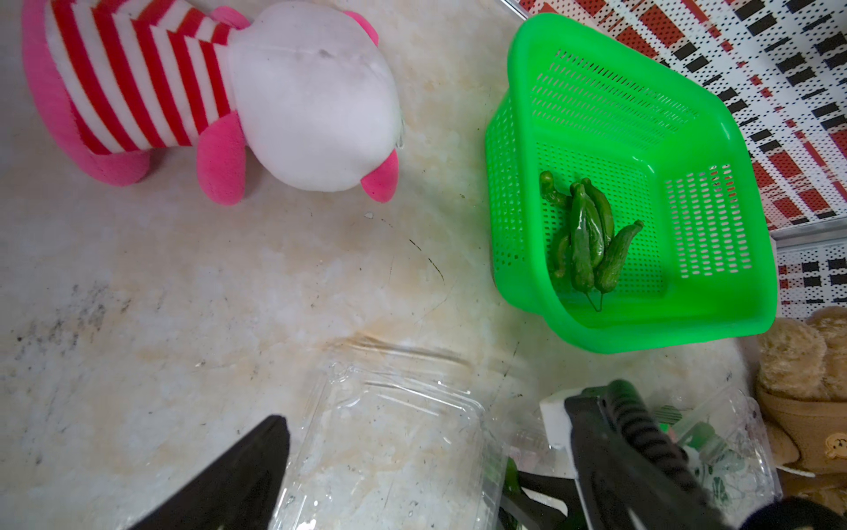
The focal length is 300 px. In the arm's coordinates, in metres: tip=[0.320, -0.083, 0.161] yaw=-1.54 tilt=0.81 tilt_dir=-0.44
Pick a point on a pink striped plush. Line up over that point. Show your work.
Pink striped plush: at (298, 100)
Spot straight below the gripper: (343, 376)
Error right in the image: about -0.048 m
Error up in the image: about 0.154 m
Image right, in the arm's axes = (cos(yaw), sin(yaw)) = (cos(-1.54), sin(-1.54)) = (0.031, -1.000)
Image up, in the arm's axes = (-sin(yaw), cos(yaw)) = (1.000, 0.031)
Move = error right * image right + error up * image up = -0.048 * (0.031, -1.000) + 0.154 * (1.000, 0.031) = (0.153, 0.053) m
Goal = tip + move = (0.320, -0.083) + (0.153, 0.053) = (0.473, -0.030) m
Distance to move = sqrt(0.153^2 + 0.053^2) = 0.162 m
Lined up already (within 0.02 m)? 0.162 >= 0.02, so no
